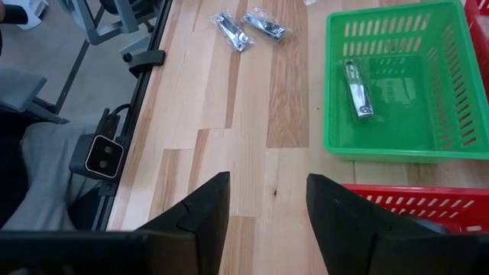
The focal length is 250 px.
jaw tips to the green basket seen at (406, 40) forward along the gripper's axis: 18.1 centimeters
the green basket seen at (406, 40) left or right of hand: right
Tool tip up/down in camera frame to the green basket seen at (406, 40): up
